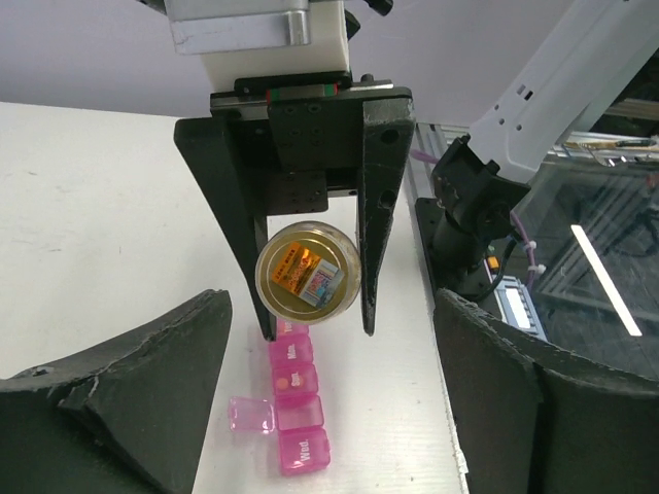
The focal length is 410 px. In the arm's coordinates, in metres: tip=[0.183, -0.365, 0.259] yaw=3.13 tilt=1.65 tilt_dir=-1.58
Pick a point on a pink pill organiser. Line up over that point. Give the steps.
Pink pill organiser: pixel (293, 414)
Spot straight below the gripper: (326, 327)
Error right in the picture ~ -0.014 m
Error up in the picture ~ 0.044 m (measured in the arm's xy plane; from this camera angle, the point appears below the landing spot)
Picture right, in the arm's axes = (cos(yaw), sin(yaw)) = (cos(3.13), sin(3.13)) = (-1.000, 0.012)
Picture up, in the arm's axes = (-sin(yaw), cos(yaw)) = (-0.012, -1.000)
Move = error right * picture right + error up * picture up = -0.014 * (-1.000, 0.012) + 0.044 * (-0.012, -1.000) = (0.013, -0.044) m
Goal = tip + move = (0.183, -0.365) + (0.013, -0.044) = (0.196, -0.409) m
Length of the move = sqrt(0.013**2 + (-0.044)**2) = 0.046 m
Already lined up (within 0.02 m)? 0.046 >= 0.02, so no
